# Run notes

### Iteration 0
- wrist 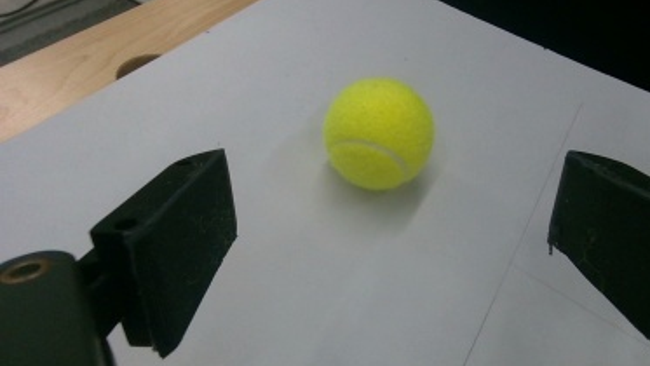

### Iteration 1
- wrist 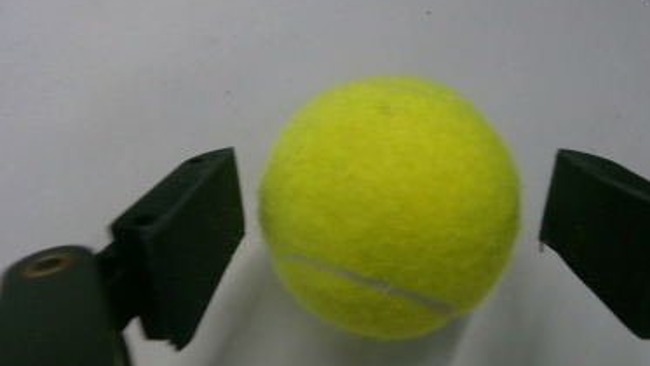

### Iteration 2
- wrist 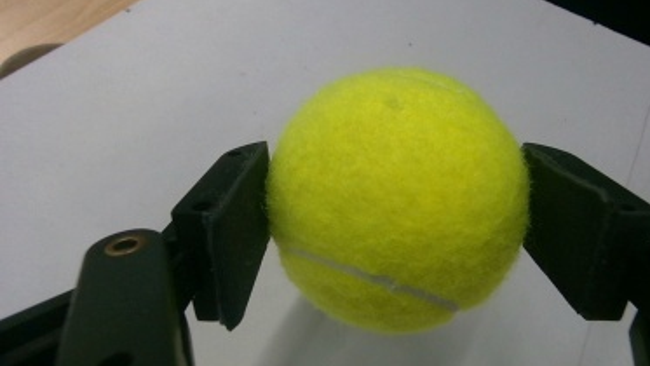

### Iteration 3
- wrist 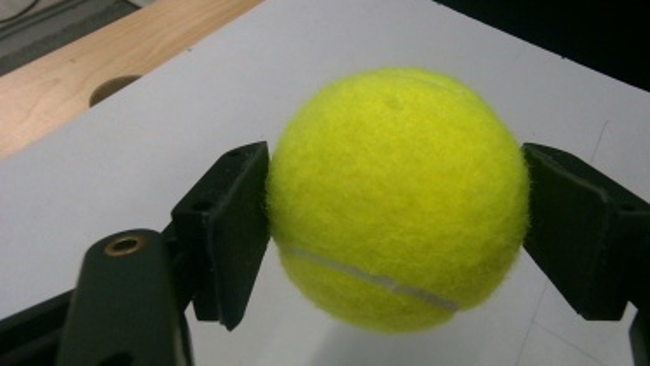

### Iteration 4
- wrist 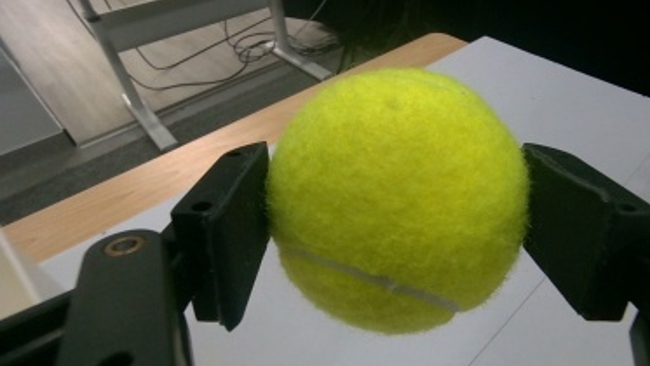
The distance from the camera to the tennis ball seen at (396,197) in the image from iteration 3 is 8.5 centimeters.
